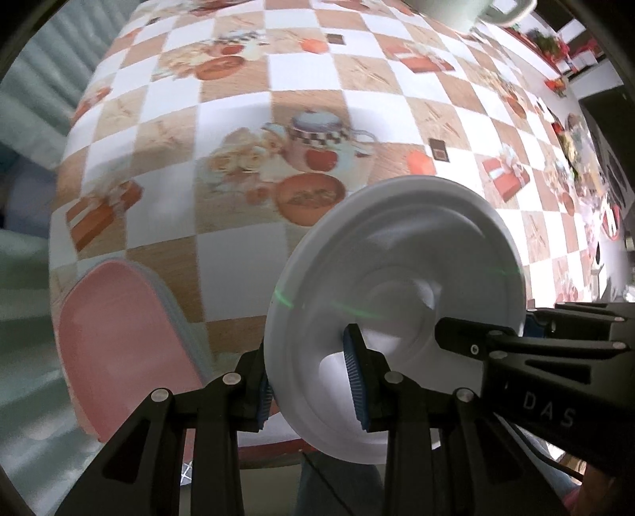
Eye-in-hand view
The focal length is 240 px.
* **distance from camera to pixel (141, 95):** 15.5 cm
* **the table at (246, 79) distance from viewpoint:** 16.7 cm
